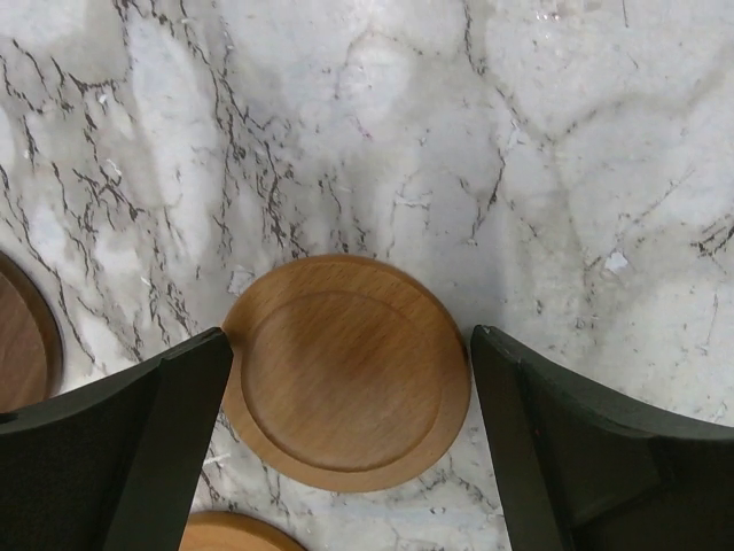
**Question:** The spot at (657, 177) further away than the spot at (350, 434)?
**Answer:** Nope

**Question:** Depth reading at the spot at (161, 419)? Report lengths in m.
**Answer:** 0.100

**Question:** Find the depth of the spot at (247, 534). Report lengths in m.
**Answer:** 0.179

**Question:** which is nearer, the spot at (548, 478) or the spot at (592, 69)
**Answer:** spot at (548, 478)

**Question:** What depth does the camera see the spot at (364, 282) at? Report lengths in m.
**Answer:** 0.146

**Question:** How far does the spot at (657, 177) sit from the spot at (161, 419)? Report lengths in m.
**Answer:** 0.150

